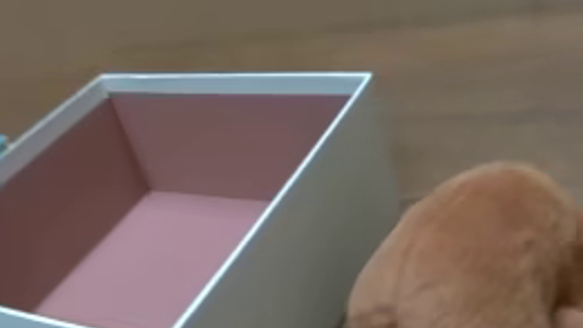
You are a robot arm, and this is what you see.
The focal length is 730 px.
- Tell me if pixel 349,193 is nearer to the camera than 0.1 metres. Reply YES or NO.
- NO
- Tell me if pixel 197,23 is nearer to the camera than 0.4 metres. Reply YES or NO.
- NO
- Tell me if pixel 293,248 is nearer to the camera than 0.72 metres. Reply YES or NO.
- YES
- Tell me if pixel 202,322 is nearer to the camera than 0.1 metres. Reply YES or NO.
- NO
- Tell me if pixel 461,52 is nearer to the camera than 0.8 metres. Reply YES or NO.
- YES
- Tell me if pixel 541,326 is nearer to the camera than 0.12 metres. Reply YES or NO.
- NO
